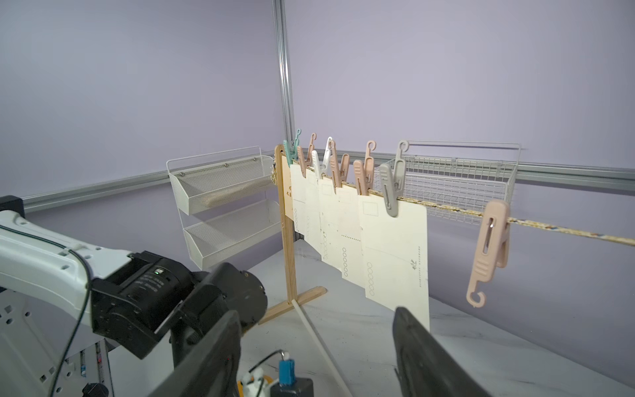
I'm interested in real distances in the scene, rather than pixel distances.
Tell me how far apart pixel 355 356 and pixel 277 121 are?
31.22 inches

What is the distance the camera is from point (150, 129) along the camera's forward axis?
625 millimetres

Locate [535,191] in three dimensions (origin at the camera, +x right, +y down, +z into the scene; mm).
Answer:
(477, -5, 479)

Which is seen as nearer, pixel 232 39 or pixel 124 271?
pixel 124 271

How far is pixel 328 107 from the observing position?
806mm

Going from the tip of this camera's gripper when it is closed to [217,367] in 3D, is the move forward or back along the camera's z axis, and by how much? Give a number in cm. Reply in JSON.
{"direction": "back", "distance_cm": 1.9}

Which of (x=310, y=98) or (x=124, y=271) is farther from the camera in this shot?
(x=310, y=98)

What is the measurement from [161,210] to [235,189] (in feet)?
0.745

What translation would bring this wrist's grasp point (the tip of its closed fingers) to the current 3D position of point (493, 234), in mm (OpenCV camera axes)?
(137, -22, 74)

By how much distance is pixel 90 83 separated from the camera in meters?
0.528

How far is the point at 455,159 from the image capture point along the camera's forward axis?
0.556m

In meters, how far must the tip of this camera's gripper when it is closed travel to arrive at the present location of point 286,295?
0.690

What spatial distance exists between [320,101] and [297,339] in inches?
28.41

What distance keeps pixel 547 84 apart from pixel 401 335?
0.595m

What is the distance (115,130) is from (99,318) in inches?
20.87

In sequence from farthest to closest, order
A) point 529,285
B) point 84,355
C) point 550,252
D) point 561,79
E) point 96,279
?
point 84,355, point 529,285, point 550,252, point 561,79, point 96,279

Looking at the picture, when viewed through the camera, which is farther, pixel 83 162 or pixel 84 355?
pixel 84 355

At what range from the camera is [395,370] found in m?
0.492

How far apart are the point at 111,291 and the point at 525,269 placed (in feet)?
2.532

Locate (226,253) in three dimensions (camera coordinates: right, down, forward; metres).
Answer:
(-0.274, 0.175, 0.701)

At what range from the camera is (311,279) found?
798 mm

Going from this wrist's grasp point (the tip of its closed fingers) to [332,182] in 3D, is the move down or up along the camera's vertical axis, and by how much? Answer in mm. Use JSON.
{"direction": "up", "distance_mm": 67}

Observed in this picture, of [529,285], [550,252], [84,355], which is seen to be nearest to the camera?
[550,252]

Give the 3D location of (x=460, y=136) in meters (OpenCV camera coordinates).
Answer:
(0.361, -0.131, 0.548)

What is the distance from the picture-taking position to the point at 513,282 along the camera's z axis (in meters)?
0.551

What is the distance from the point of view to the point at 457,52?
1.679ft

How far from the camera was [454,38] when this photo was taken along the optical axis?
50.9 cm
